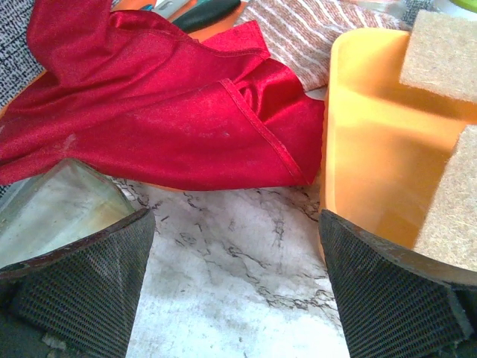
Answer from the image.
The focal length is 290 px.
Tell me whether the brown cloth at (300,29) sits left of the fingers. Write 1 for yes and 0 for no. 0
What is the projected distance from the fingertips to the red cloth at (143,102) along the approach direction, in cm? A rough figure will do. 13 centimetres
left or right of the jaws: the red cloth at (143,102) Left
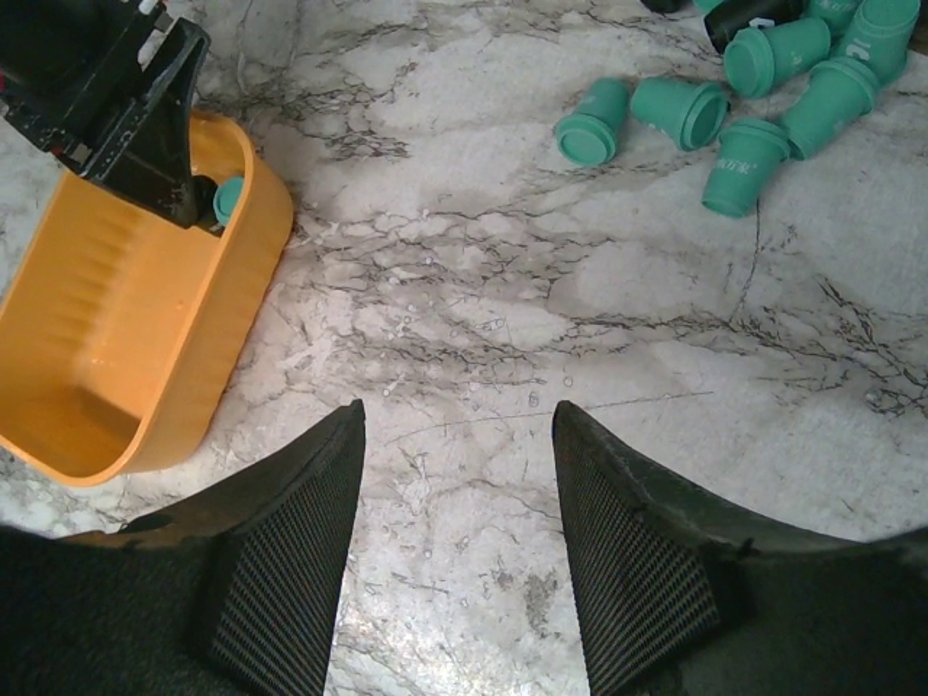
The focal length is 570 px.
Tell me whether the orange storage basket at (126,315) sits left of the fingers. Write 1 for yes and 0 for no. 1
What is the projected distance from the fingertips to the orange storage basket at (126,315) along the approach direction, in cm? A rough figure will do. 22 centimetres
